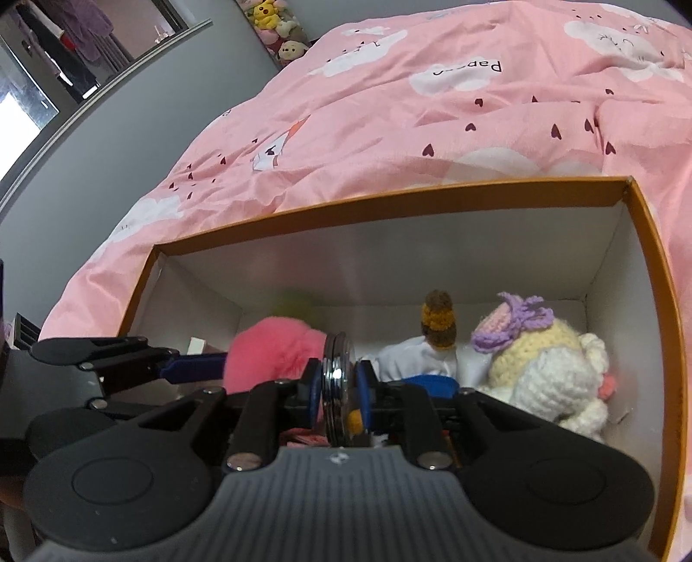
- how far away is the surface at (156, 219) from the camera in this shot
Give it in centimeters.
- ~41.0 cm
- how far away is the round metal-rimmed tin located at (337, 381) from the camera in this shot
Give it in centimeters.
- ~12.5 cm
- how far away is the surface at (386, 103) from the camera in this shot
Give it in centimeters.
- ~39.7 cm
